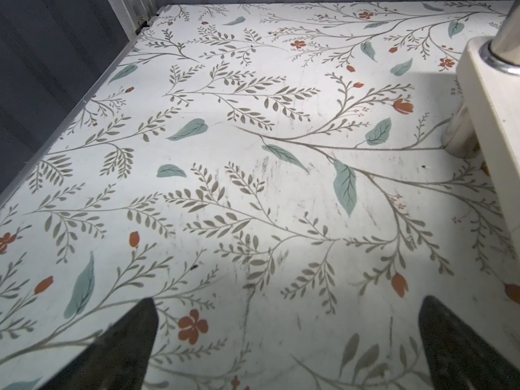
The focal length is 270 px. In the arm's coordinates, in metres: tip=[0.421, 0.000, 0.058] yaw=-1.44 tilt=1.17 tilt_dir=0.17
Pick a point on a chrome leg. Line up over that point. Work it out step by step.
Chrome leg: pixel (458, 139)
Spot straight below the gripper: (293, 337)
Offset right in the image ≈ 0.114 m
Offset up in the image ≈ 0.102 m
Image right, in the arm's axes = (cos(yaw), sin(yaw)) = (cos(-1.44), sin(-1.44)) = (0.130, -0.991)
Image up, in the arm's axes = (-sin(yaw), cos(yaw)) = (0.991, 0.130)
Move = offset right × image right + offset up × image up = 0.114 × (0.130, -0.991) + 0.102 × (0.991, 0.130) = (0.116, -0.100) m
Target = tip + move = (0.421, 0.000) + (0.116, -0.100) = (0.537, -0.100) m
Length of the move = √(0.116² + (-0.100)²) = 0.153 m
Lined up before moving (within 0.02 m)? 0.153 ≥ 0.02, so no
